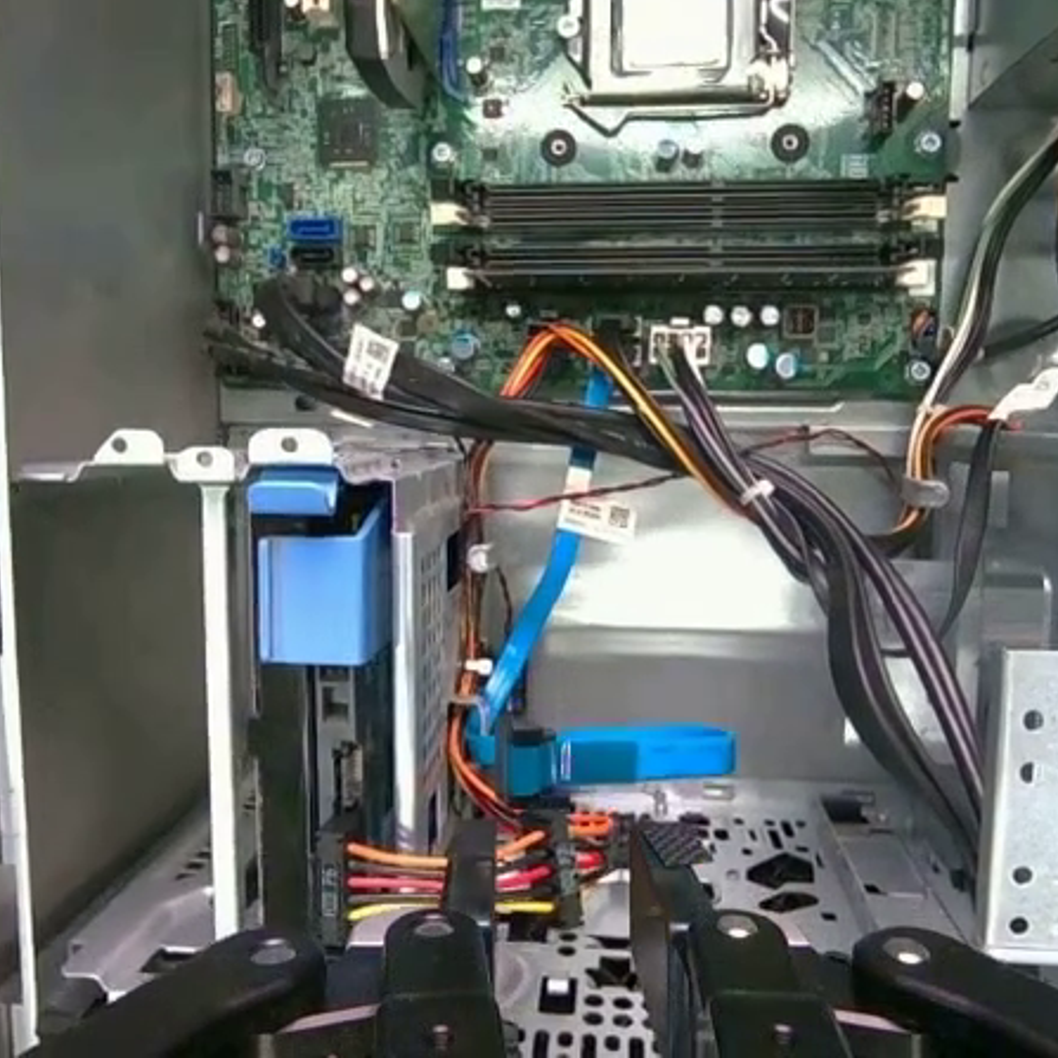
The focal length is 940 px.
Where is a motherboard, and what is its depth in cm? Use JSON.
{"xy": [647, 133], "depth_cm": 30.9}
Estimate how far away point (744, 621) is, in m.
0.34
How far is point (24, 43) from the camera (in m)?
0.22
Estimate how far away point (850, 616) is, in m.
0.23
